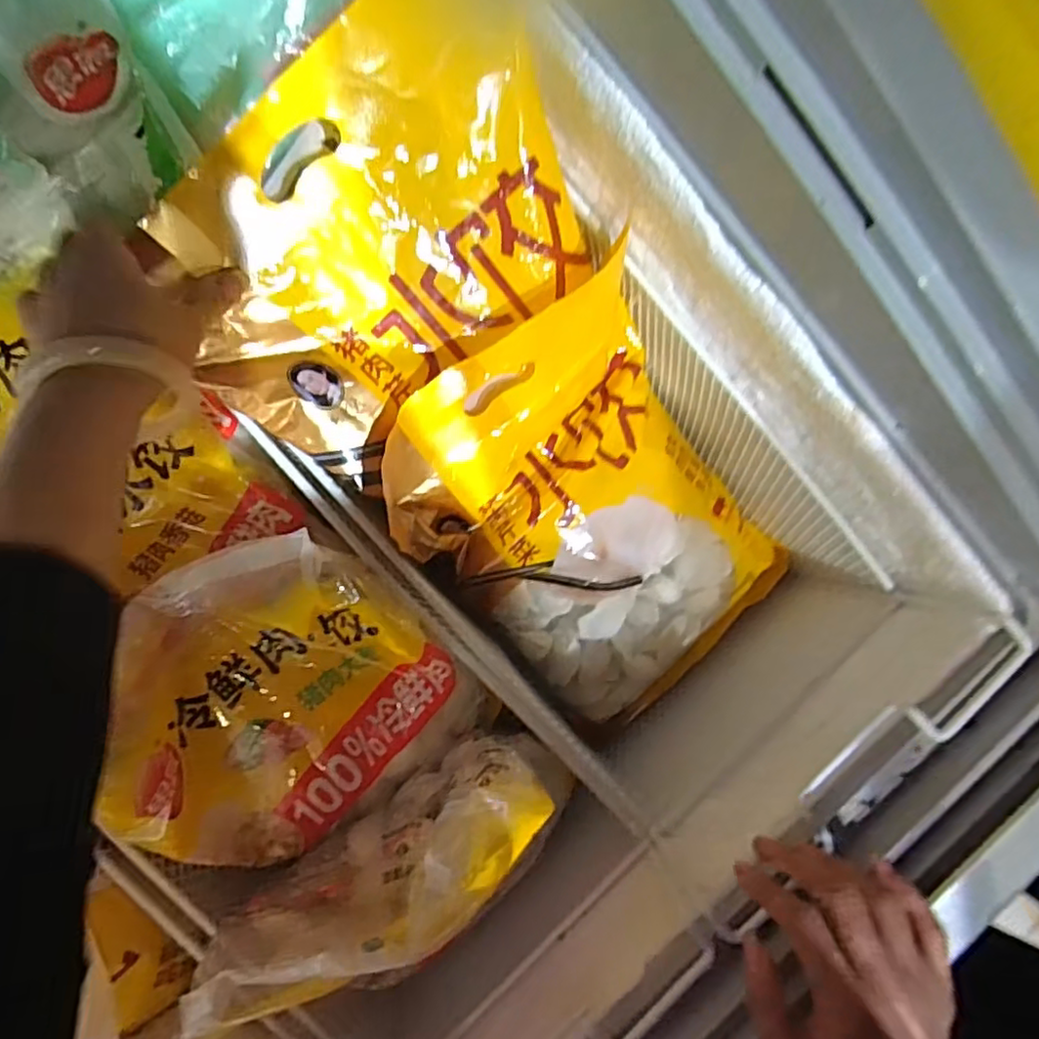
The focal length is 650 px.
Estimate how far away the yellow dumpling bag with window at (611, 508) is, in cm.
51.0
